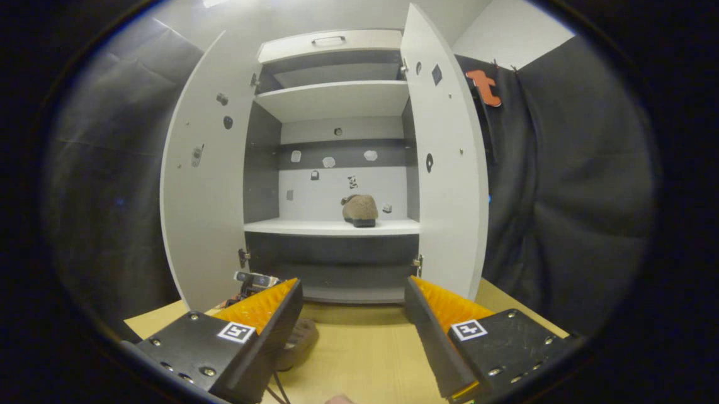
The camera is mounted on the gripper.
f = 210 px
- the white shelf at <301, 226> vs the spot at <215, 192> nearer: spot at <215, 192>
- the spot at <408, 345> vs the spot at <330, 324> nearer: spot at <408, 345>
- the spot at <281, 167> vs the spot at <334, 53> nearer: spot at <334, 53>
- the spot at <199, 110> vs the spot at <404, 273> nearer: spot at <199, 110>
